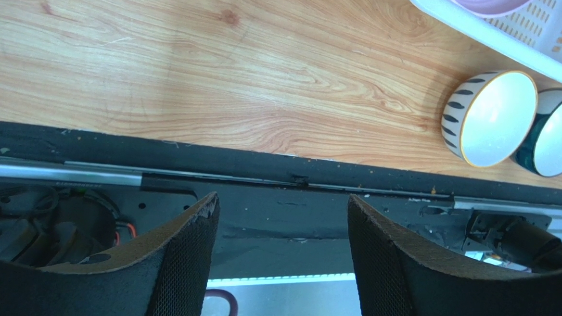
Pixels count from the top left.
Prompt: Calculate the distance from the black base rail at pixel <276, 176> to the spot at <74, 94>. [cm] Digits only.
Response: 20.4

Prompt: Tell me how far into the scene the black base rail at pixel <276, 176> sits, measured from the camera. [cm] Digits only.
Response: 35.3

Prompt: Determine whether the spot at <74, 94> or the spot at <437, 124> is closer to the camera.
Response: spot at <74, 94>

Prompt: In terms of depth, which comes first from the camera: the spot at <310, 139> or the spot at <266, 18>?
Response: spot at <266, 18>

